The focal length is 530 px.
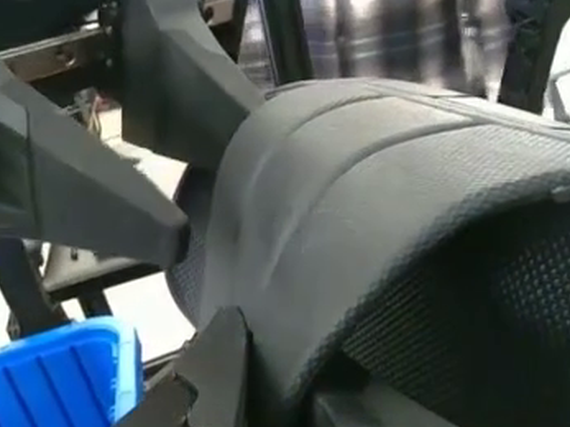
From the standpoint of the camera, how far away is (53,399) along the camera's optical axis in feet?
1.45

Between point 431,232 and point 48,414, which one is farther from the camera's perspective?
point 48,414

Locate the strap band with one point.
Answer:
(330, 316)

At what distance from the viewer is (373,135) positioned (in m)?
0.10

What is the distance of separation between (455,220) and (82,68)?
0.13 metres

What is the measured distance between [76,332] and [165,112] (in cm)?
33.6

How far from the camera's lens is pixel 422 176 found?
0.08m

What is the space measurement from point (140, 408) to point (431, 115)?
0.232 ft

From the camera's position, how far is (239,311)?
0.10 metres

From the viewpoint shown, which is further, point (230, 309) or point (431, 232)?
point (230, 309)

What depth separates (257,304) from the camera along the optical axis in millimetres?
95

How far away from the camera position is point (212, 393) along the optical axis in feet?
0.22

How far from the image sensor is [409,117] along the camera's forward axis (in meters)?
0.10

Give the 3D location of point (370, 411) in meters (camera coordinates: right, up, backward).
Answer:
(0.010, -0.024, -0.065)

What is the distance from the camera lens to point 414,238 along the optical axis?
73 mm

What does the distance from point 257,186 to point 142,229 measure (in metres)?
0.03

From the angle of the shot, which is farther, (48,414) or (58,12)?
(48,414)

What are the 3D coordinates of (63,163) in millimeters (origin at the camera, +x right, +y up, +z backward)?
(-46, 11, -106)
